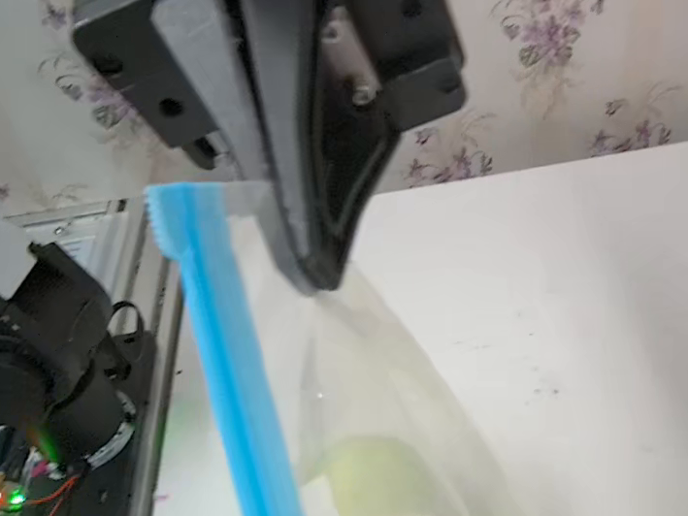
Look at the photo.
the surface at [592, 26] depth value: 0.68 m
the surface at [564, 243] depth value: 0.63 m
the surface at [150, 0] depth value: 0.20 m
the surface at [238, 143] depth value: 0.18 m
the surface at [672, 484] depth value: 0.42 m
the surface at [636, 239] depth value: 0.62 m
